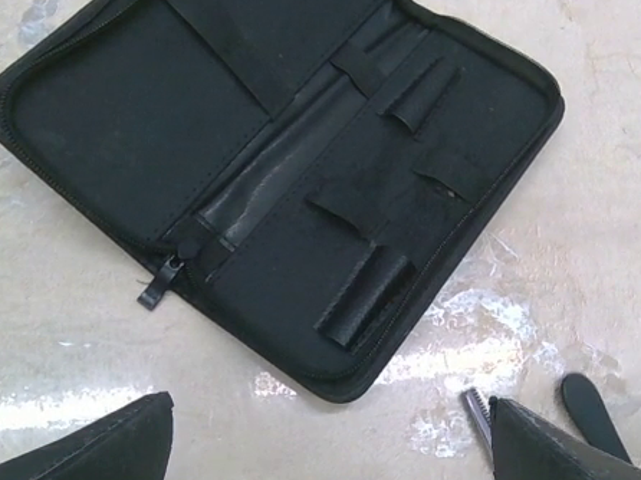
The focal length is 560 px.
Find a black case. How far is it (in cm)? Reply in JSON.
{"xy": [298, 142], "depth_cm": 28.7}
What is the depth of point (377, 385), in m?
0.276
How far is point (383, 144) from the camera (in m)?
0.295
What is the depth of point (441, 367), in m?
0.284
